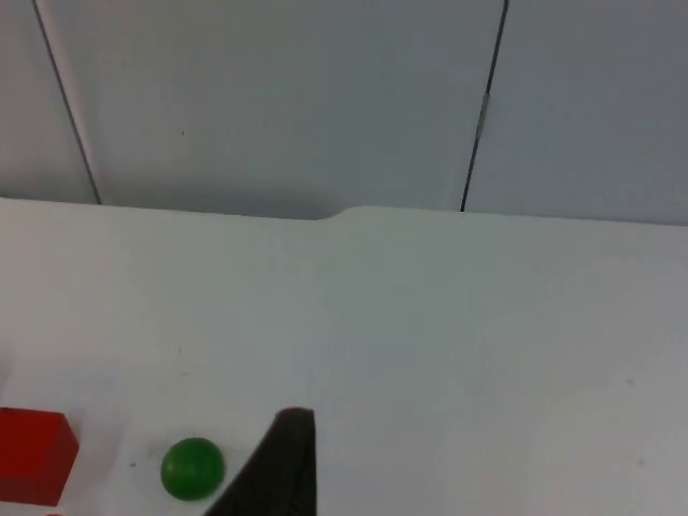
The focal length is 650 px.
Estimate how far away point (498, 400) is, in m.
0.547
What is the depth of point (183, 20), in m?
0.564
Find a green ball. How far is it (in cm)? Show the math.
Location: (191, 470)
Edges: (161, 469), (224, 469)
Size in the image = 224 − 161 = 63 px
Real size ≈ 4.3 cm
Distance = focal length × real size ÷ size in the image = 650 × 4.3 ÷ 63 = 44.4 cm
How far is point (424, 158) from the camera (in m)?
0.658
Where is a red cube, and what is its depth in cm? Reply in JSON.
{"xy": [39, 446], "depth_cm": 45.4}
